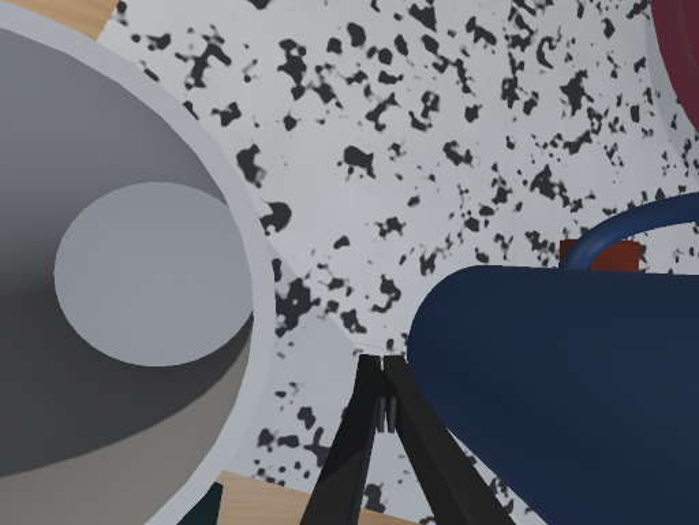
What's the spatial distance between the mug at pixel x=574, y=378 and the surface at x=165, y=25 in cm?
16.9 cm.
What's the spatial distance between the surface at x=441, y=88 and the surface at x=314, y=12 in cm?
6.3 cm.
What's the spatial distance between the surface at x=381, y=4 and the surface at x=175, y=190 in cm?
11.7 cm.
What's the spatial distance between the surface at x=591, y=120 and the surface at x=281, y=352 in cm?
19.7 cm.
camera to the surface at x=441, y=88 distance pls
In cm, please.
14.6 cm.
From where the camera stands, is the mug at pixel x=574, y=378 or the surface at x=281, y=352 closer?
The mug at pixel x=574, y=378.
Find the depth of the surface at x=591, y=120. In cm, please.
16.9 cm.
